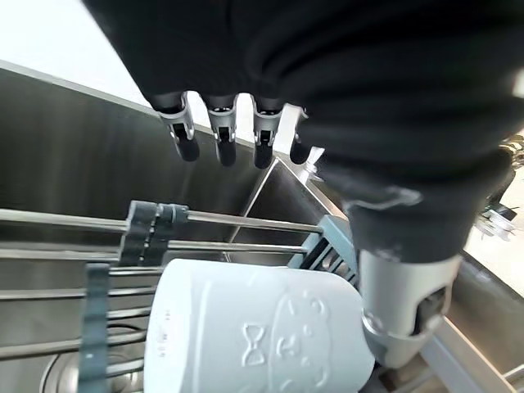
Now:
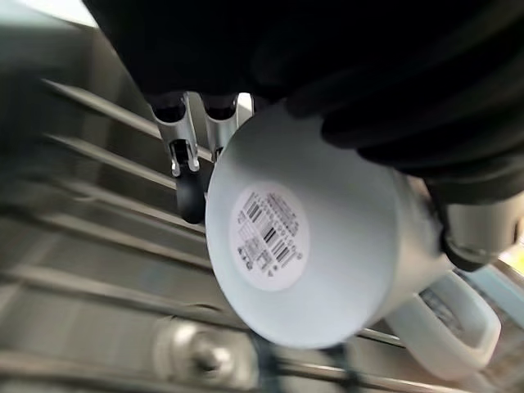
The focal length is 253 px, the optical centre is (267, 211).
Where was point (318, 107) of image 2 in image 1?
on the gripper
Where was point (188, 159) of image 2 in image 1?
moved
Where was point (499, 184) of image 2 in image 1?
on the gripper
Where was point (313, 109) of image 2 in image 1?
on the gripper
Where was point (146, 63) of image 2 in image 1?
on the gripper
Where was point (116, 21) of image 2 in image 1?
on the gripper
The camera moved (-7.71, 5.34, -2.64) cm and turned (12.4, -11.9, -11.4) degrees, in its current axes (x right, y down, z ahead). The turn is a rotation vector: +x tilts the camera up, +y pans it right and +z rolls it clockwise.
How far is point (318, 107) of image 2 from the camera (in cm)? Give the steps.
Match in image 1: it moves with the camera, so can't triangulate
Depth: about 6.2 cm
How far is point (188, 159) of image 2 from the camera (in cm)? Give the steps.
Match in image 1: it moved, so can't triangulate
Depth: about 14.7 cm
